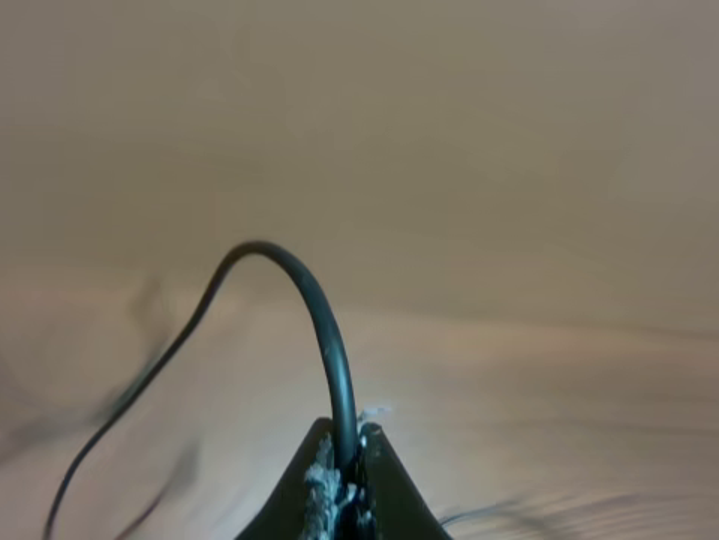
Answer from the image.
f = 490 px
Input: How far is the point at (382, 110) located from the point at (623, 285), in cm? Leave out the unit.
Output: 47.9
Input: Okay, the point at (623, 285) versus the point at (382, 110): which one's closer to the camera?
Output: point at (382, 110)
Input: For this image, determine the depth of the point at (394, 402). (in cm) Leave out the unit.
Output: 58.1
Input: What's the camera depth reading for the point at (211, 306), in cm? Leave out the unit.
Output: 58.3
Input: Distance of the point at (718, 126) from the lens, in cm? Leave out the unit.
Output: 47.7
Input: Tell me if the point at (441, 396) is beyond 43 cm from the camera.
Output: Yes.
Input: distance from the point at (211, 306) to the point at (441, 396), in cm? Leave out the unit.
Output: 30.1
